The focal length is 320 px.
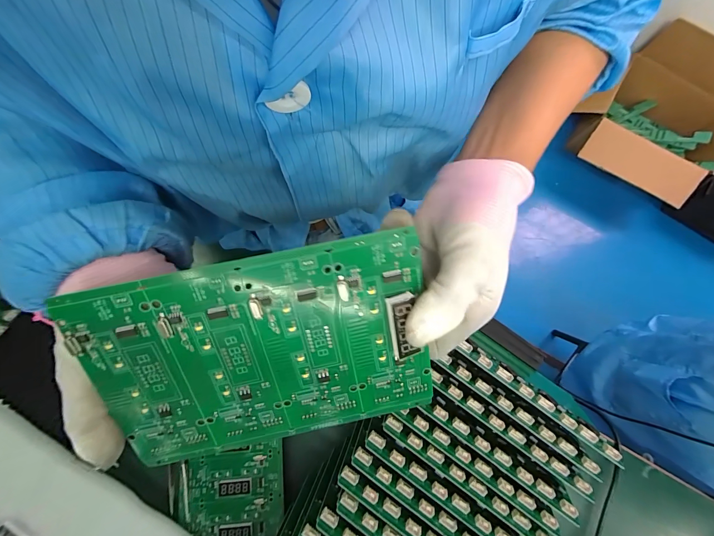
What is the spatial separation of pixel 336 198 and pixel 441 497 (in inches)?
10.87

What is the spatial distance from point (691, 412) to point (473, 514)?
584 millimetres

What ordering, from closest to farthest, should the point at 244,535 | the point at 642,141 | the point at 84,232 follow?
the point at 84,232 < the point at 244,535 < the point at 642,141

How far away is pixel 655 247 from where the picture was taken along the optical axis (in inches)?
53.36

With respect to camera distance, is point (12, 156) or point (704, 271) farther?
point (704, 271)

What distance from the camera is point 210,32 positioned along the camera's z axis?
12.2 centimetres

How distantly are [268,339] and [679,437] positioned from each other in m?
0.823

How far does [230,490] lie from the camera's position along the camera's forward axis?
372mm

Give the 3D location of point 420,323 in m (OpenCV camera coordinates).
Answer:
(0.032, 0.028, 0.164)

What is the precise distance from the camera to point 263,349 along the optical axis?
17.5 centimetres

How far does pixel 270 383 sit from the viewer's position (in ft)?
0.604

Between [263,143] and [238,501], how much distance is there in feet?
1.321

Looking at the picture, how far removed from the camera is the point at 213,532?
36.8cm

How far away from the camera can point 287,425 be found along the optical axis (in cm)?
19.8

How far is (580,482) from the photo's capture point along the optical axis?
0.293 m

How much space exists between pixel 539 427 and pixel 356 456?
0.564 feet

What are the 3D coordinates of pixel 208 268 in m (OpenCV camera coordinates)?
(-0.072, 0.000, 0.155)

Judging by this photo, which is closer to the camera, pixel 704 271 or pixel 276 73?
pixel 276 73

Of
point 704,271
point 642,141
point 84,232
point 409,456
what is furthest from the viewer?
point 704,271

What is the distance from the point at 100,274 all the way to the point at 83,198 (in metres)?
0.048

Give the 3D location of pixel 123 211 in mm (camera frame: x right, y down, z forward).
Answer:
(-133, -32, 183)

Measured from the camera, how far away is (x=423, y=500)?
28.7 cm

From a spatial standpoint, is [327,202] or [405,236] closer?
[405,236]
